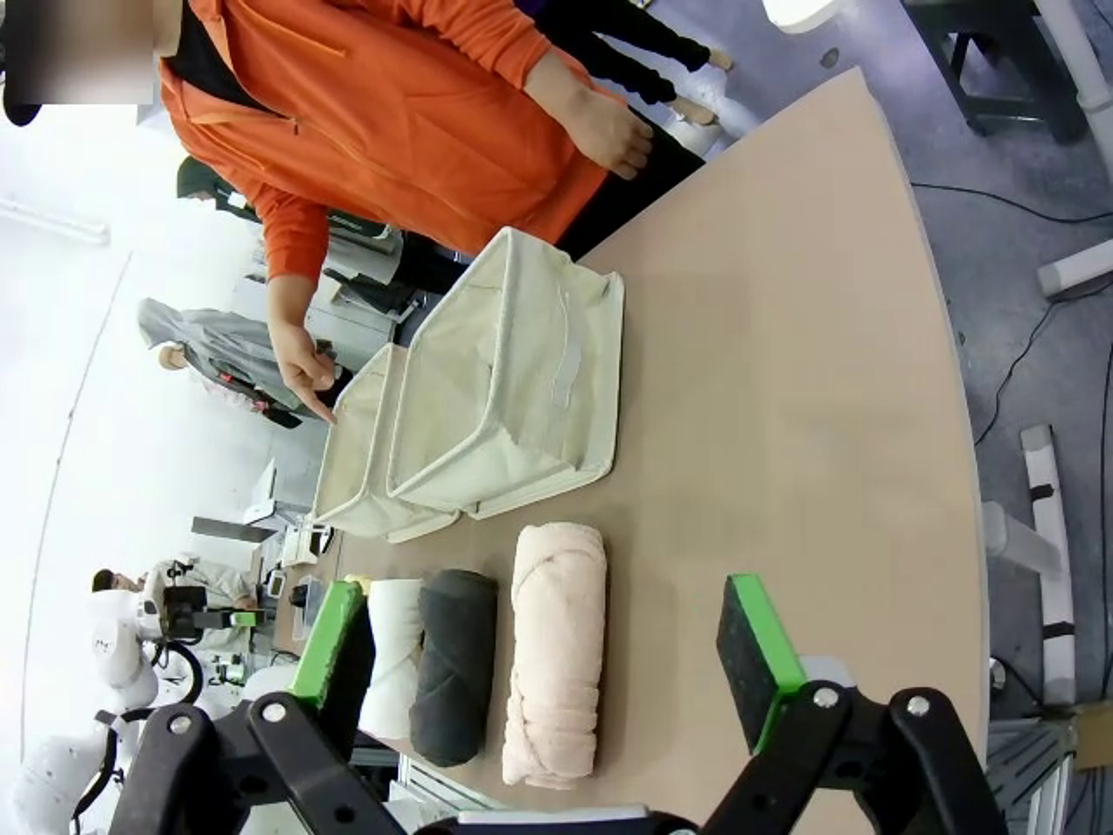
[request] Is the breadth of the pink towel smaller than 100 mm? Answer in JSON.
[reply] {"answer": true}
